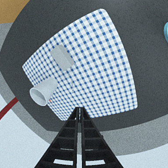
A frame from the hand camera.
Prompt: How far does the surface at <156, 73> lie from the point of view of this shot?
Response: 23.1 centimeters

Prompt: dist the surface at <65, 77> to the block located at <62, 57>?
Response: 9.9 centimeters

Prompt: How far back from the lens is the cup located at <45, 89>?
Response: 27.3 centimeters

Prompt: Which is at less depth: the surface at <103, 15> or the surface at <78, 51>?
Response: The surface at <103, 15>

Prompt: Figure out the depth difference between the surface at <65, 77> and the closer surface at <138, 51>
Response: 11.6 centimeters

Prompt: Length of the straight line joining the cup located at <45, 89> and the surface at <140, 126>?
Response: 198.1 centimeters

Prompt: Work out how far the block located at <62, 57> is from the camera's viewpoint.
Response: 25.6 centimeters

Prompt: How distant is the surface at <103, 15> from the surface at <78, 51>?
Response: 14.5 centimeters

